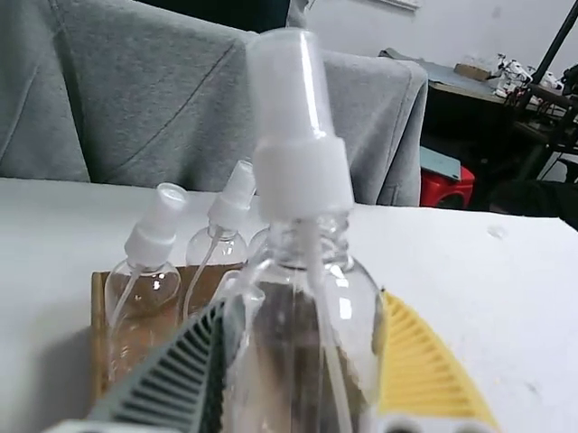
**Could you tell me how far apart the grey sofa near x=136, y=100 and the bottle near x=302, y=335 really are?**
18.4 inches

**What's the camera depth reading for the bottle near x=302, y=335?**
3.4 inches

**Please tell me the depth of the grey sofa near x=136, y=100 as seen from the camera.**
19.0 inches

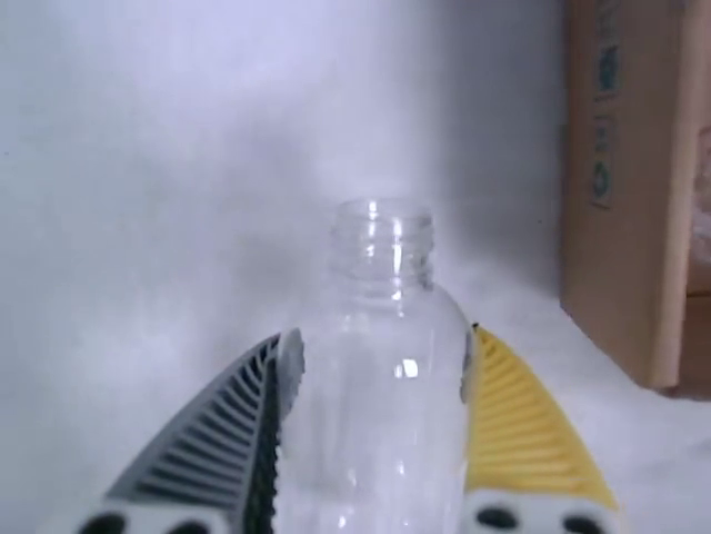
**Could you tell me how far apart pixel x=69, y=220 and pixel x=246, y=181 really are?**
2.2 inches

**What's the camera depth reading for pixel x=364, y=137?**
5.6 inches

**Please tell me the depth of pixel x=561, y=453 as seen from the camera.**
3.5 inches

